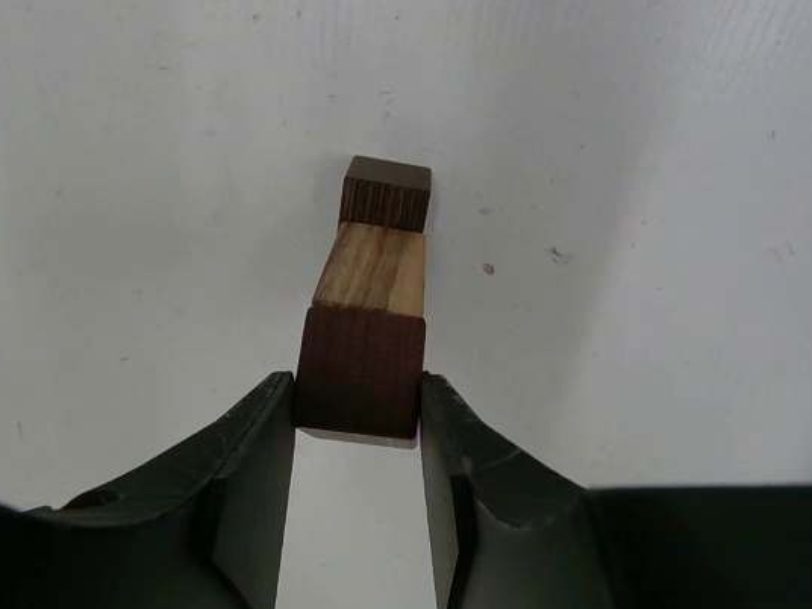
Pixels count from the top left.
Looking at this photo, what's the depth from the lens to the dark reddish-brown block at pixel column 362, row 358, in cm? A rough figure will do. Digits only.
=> 14
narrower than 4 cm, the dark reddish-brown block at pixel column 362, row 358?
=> Yes.
